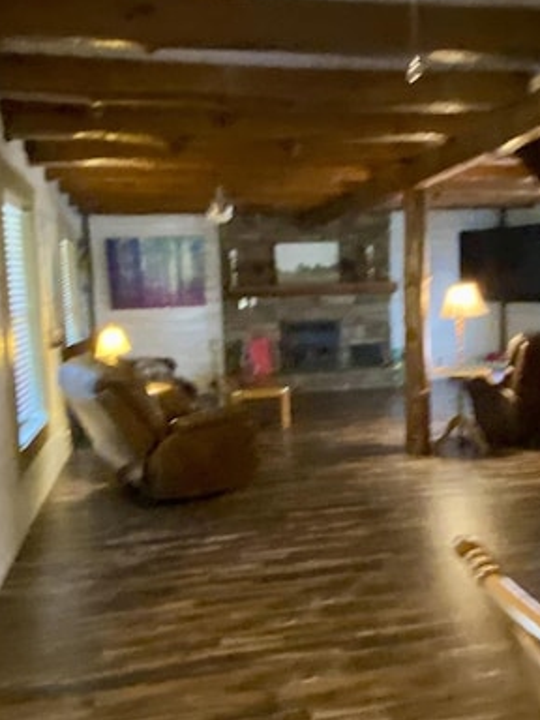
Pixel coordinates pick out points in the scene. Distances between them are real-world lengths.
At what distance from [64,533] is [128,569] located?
75 centimetres

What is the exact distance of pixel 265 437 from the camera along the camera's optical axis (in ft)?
21.5

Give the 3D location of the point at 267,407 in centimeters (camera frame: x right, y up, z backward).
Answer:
(-2, -52, -787)

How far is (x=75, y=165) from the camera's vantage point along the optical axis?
18.8 ft

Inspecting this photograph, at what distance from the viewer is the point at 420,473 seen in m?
5.18

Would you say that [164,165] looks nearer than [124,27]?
No

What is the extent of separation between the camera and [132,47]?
118 inches

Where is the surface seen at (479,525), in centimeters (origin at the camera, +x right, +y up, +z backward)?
(117, -92, -403)

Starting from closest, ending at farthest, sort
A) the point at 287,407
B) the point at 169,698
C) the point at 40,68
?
the point at 169,698 → the point at 40,68 → the point at 287,407

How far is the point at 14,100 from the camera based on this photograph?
421 cm

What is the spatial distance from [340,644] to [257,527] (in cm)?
143

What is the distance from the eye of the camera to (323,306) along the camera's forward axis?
9345 millimetres

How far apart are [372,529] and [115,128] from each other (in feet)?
8.97

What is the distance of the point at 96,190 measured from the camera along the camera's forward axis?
6.81 m

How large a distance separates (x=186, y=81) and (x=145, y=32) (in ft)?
2.74

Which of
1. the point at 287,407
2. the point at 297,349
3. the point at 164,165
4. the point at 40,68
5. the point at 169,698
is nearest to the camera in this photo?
the point at 169,698

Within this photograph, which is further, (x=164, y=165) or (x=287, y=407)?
(x=287, y=407)

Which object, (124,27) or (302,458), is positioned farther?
(302,458)

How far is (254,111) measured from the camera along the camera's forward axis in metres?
4.15

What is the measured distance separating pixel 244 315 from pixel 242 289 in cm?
35

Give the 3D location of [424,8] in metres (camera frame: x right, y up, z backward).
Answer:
(0.63, 1.43, -2.95)

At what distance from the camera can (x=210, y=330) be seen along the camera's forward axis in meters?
8.84

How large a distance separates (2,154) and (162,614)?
2.71 m
